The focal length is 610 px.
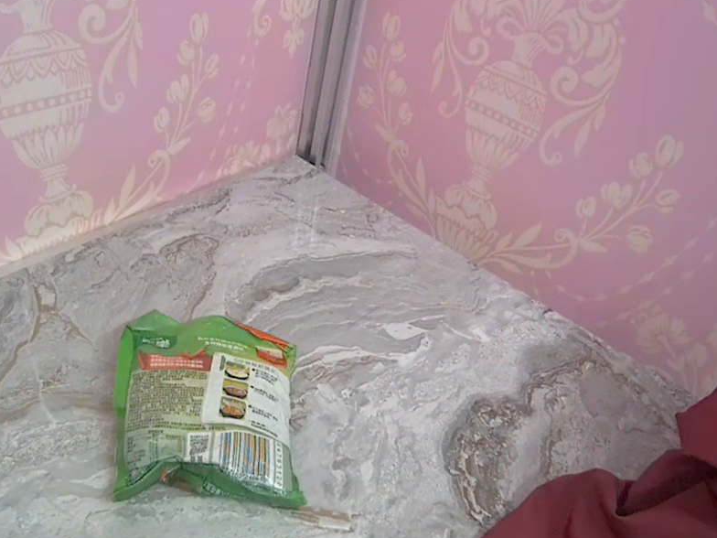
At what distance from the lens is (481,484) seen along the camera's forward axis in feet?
1.334

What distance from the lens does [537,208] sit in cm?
63.3

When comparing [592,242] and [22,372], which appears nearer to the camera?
[22,372]

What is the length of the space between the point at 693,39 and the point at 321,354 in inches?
14.50

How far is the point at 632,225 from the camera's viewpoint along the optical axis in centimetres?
58.3

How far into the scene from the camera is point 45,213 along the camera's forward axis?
0.513m

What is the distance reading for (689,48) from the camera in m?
0.518

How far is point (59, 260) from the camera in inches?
19.50

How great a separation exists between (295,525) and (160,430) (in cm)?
9.7

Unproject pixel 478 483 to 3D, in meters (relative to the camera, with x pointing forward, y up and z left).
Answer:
(0.406, -0.137, -0.080)

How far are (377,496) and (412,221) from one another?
401 millimetres

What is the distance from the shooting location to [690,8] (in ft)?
1.671

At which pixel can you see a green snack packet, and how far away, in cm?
(211, 413), 36.7 cm

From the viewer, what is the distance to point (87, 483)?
34.6 centimetres

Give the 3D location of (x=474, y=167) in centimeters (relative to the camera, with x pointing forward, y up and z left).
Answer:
(66.1, 9.3, -11.8)

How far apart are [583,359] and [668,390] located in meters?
0.071

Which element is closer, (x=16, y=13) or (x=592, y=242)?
(x=16, y=13)

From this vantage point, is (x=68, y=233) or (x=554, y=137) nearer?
(x=68, y=233)
